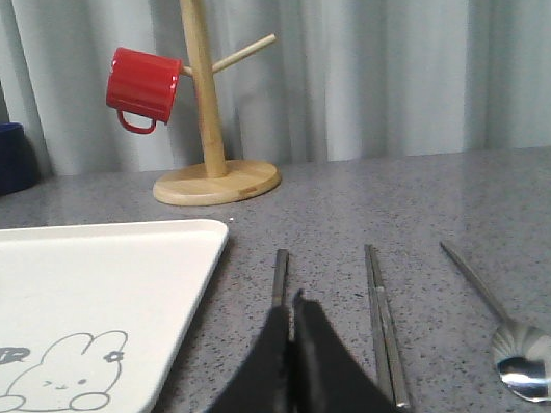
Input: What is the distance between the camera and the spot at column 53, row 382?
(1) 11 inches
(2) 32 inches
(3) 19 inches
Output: 1
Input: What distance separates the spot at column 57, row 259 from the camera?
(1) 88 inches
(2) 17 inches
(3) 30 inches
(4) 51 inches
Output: 2
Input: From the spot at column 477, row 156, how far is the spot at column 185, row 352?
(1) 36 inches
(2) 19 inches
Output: 2
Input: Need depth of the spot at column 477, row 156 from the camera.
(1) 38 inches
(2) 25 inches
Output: 2
